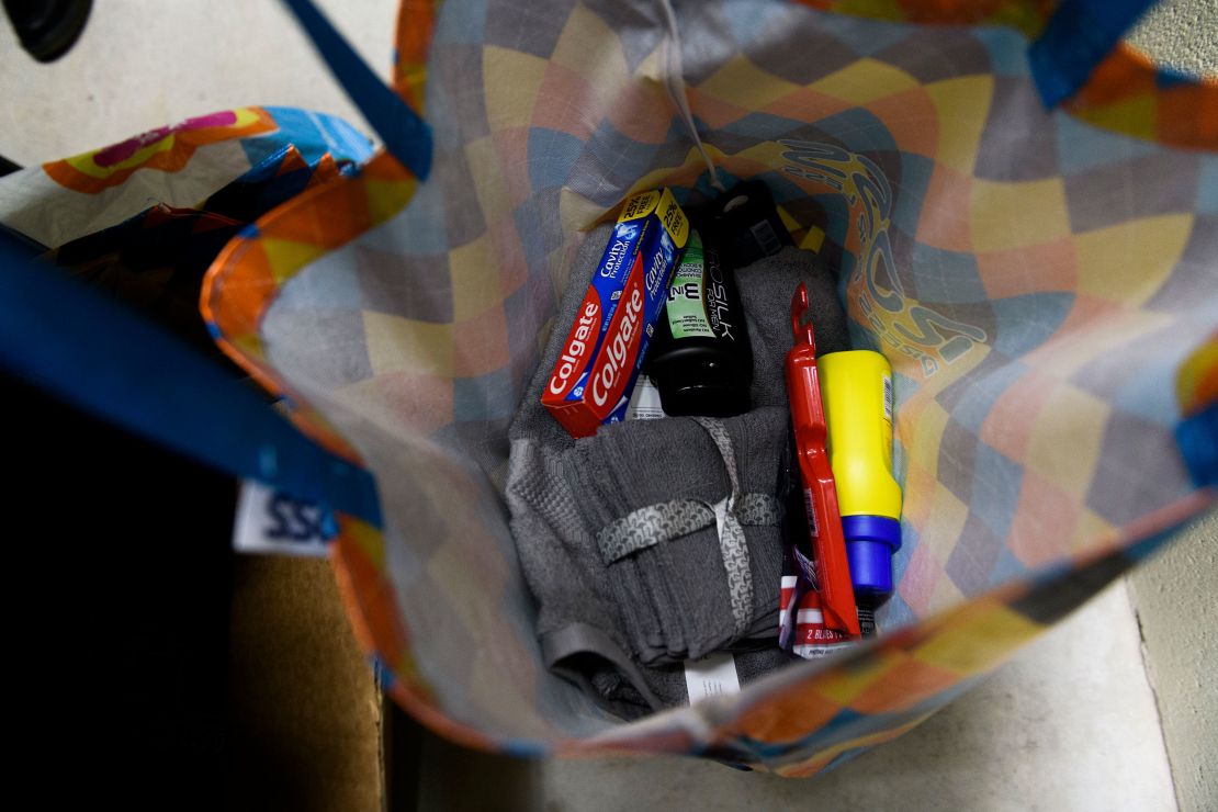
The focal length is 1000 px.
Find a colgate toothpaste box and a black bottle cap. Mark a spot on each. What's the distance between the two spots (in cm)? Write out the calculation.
Colgate toothpaste box: at (617, 315), depth ≈ 55.6 cm
Black bottle cap: at (701, 388), depth ≈ 56.7 cm
Gap across the image ≈ 6.3 cm
Depth gap = 56.7 - 55.6 = 1.1 cm
Total distance = sqrt(gap across the image^2 + depth gap^2) = sqrt(6.3^2 + 1.1^2) = 6.4 cm
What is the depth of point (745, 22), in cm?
47.5
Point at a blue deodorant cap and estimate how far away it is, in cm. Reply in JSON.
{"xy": [871, 553], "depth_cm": 54.3}
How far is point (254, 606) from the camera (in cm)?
57.0
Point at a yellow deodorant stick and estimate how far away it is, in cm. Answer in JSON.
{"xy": [863, 464], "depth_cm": 55.9}
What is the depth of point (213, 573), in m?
0.56
